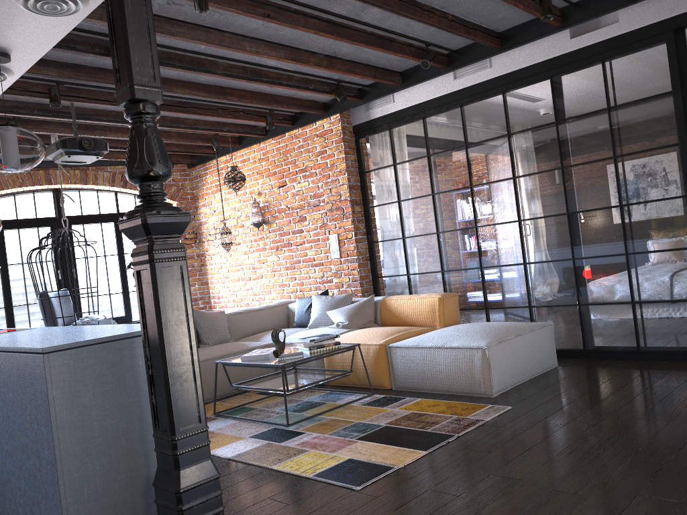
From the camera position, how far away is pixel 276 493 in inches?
108

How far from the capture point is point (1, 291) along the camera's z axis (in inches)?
1572

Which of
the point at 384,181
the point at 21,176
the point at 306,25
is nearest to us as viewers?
the point at 306,25

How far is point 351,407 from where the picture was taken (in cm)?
413

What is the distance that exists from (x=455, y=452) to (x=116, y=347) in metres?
1.70

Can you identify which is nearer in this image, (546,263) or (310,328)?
(546,263)

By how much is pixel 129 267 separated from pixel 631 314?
5280 millimetres

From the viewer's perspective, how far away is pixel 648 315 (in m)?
4.48

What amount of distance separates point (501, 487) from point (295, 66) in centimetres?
384

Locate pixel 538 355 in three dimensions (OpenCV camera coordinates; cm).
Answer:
(145, 70, 442)

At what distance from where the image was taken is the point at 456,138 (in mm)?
5510

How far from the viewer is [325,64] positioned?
15.9 feet

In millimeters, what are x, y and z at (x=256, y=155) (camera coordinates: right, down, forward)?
(-1056, -1290, 7228)

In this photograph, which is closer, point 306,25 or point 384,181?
point 306,25

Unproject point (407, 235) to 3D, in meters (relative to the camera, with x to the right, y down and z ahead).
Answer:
(0.65, -0.26, 5.99)

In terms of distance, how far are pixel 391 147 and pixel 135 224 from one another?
4.24m

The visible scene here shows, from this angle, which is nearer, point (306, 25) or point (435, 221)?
point (306, 25)

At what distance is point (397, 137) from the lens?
19.6 ft

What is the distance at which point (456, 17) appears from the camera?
4400 millimetres

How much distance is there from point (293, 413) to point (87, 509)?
2.07 meters

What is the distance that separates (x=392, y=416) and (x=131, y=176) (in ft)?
7.69

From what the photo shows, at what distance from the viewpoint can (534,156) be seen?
5003 millimetres

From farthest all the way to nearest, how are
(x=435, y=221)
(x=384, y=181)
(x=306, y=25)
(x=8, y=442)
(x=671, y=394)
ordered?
(x=384, y=181)
(x=435, y=221)
(x=306, y=25)
(x=671, y=394)
(x=8, y=442)
